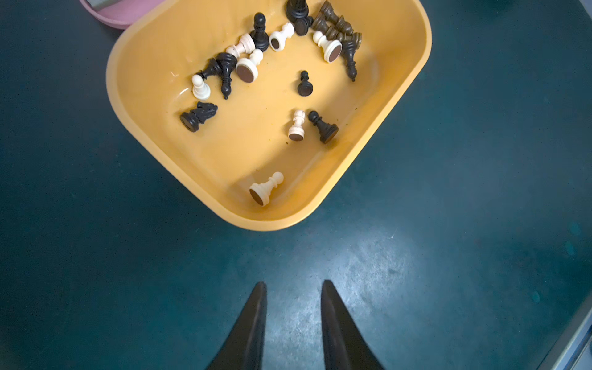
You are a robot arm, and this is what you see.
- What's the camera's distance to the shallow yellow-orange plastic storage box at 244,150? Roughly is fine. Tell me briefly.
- Approximately 20 cm.
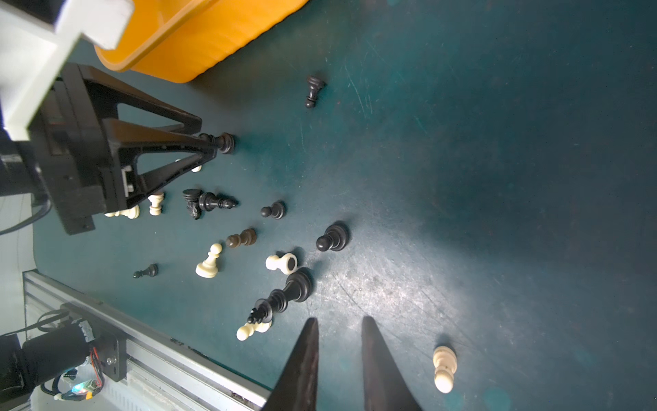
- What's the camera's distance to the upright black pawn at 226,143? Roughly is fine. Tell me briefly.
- Approximately 24 cm.
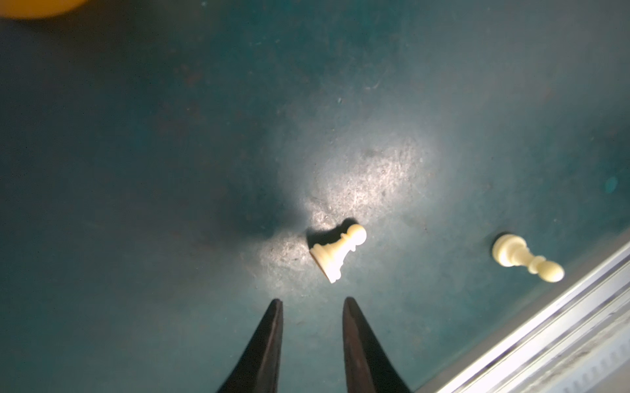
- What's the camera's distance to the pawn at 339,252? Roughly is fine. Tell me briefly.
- Approximately 12 cm.
